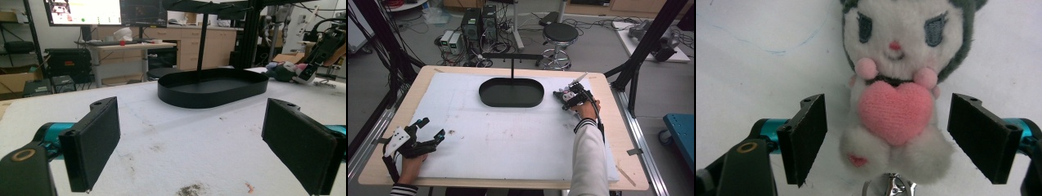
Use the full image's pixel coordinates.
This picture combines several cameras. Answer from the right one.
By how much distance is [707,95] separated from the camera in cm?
12.2

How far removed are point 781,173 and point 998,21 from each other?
181 millimetres

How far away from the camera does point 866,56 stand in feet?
0.25

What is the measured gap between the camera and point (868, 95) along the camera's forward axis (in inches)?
2.79

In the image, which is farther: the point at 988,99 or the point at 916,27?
the point at 988,99

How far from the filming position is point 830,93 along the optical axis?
0.12m

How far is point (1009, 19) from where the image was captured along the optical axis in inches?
4.75

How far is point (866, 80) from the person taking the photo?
78 millimetres

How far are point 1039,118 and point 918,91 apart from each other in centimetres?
10.9

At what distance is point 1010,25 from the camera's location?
0.396ft

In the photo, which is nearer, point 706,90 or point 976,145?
point 976,145

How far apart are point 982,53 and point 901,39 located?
8.2 cm

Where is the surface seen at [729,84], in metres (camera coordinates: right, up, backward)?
(-0.097, 0.009, -0.122)

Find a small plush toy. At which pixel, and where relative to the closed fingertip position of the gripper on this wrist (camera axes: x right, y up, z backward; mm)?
(895, 69), offset (2, 18, 38)

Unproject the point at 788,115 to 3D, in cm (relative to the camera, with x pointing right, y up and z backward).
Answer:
(-5.5, -1.2, -12.1)

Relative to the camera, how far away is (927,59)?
0.07 meters

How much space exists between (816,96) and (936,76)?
0.191 feet
